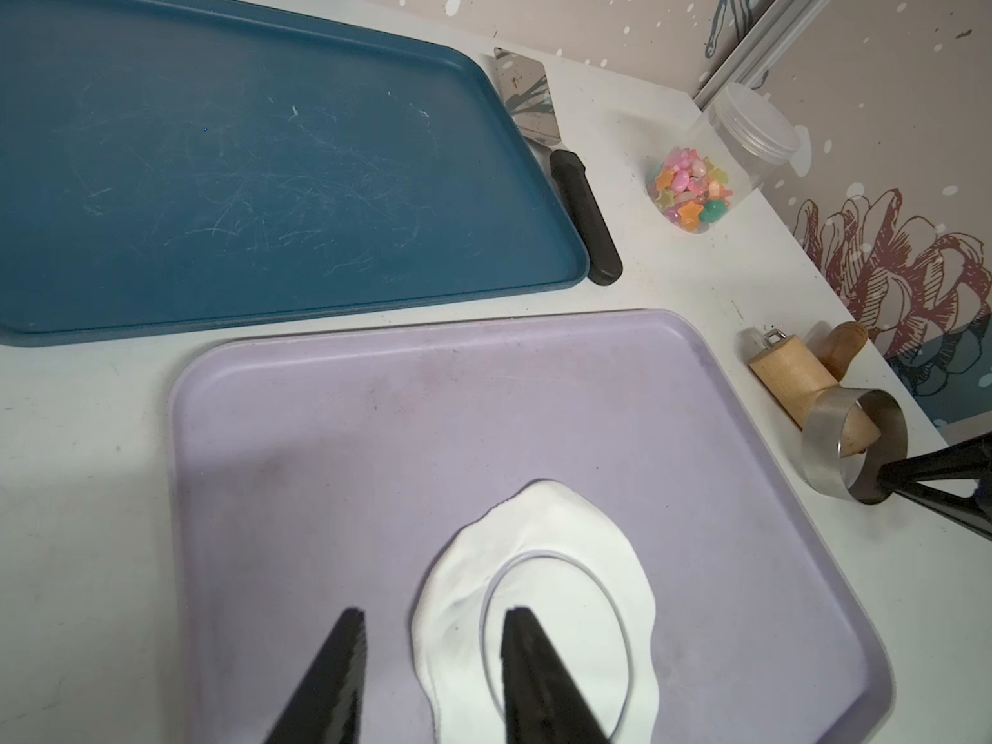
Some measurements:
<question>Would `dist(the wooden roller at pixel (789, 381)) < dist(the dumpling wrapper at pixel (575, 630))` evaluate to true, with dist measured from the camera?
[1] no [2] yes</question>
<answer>1</answer>
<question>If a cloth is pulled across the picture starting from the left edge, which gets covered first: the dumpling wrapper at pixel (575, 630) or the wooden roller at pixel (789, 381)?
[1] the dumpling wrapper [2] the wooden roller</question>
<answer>1</answer>
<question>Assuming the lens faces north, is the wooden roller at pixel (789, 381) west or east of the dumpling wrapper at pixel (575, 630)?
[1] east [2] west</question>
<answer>1</answer>
